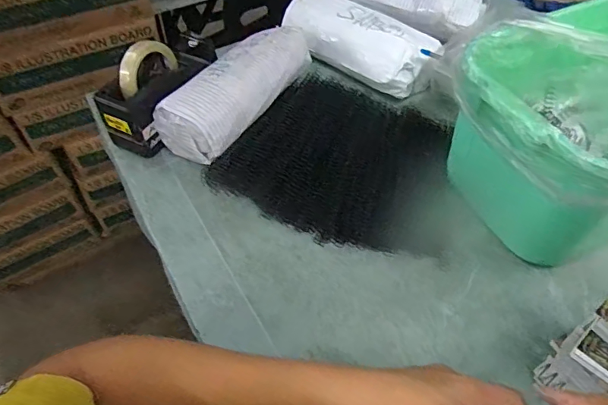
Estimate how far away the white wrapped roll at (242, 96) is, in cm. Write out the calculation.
Opposite edges: (168, 148), (300, 31)
Physical size ≈ 26.9 cm
Size in the image = √((300 - 168)² + (148 - 31)²) = 176 px
Focal length ≈ 460 px
Depth = focal length · physical size / size in the image = 460 · 26.9 / 176 = 70.3 cm
